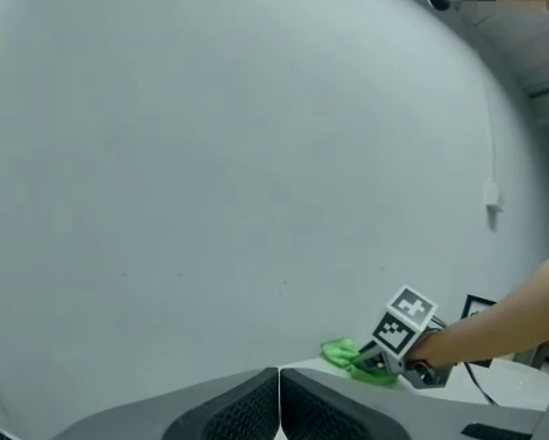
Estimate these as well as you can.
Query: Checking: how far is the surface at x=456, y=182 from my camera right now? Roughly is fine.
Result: around 55 cm
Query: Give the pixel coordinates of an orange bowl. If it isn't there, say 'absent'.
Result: absent
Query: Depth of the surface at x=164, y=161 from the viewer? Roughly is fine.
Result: around 38 cm
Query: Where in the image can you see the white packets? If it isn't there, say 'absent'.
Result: absent
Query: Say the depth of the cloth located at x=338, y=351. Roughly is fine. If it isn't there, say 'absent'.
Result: around 36 cm
